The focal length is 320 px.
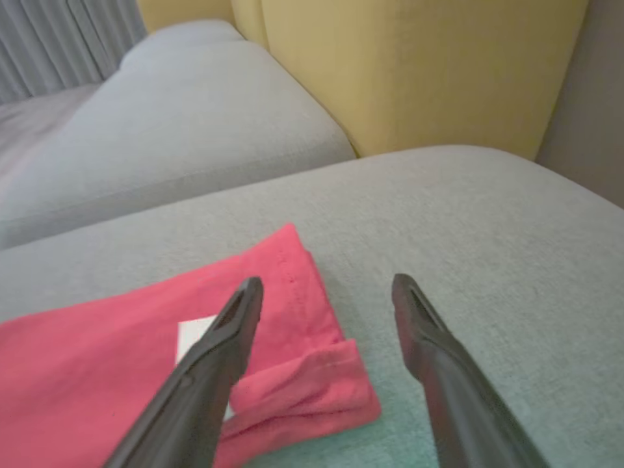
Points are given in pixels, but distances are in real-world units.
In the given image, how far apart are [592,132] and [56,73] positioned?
3656 mm

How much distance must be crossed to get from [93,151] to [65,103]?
8.369 feet

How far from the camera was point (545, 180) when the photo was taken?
295 millimetres

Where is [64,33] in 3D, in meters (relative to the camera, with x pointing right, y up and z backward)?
(-1.985, 1.607, -2.661)

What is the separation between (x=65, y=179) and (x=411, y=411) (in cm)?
53.1

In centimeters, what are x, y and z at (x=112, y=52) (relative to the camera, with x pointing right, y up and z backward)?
(-167.7, 152.4, -282.0)

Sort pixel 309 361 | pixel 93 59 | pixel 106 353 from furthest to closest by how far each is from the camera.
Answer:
pixel 93 59 → pixel 106 353 → pixel 309 361

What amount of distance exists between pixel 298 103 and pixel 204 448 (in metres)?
0.607

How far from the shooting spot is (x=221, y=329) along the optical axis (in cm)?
8.5

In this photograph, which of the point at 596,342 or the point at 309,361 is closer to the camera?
the point at 309,361

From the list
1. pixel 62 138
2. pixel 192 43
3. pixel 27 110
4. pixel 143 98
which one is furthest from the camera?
pixel 27 110

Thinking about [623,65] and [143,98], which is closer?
[623,65]

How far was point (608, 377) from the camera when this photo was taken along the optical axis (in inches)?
5.39

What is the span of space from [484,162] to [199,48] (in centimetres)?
111.7

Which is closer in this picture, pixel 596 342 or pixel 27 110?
pixel 596 342

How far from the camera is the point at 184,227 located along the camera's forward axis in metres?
0.279

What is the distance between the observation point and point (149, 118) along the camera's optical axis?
567 millimetres

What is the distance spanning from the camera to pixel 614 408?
12.6cm

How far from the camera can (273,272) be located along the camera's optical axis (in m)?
0.167

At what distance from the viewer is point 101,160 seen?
481 millimetres

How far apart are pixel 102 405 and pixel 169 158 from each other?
399mm

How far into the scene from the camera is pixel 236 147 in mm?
480

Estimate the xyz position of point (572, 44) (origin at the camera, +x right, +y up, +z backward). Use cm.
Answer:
(35.7, 26.0, -43.1)
